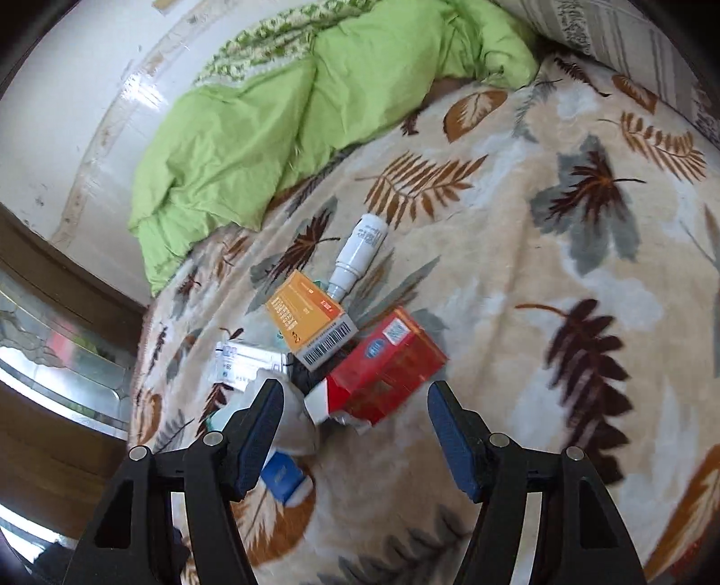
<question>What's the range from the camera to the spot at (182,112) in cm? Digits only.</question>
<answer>39.3</answer>
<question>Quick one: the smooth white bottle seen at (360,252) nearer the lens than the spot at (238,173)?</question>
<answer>Yes.</answer>
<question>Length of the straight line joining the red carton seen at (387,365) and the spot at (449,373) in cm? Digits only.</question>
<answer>5.2</answer>
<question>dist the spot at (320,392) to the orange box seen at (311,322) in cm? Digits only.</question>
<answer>5.1</answer>
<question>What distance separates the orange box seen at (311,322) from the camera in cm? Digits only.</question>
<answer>19.2</answer>
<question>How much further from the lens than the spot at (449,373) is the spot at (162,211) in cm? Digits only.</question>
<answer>29.7</answer>
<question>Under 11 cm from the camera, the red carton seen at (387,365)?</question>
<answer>No.</answer>
